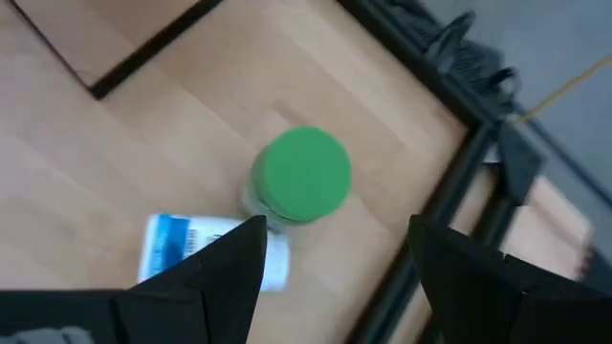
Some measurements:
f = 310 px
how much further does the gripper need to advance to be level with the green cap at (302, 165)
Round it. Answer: Roughly 4 cm.
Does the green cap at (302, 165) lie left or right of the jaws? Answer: Left, judging by the image.
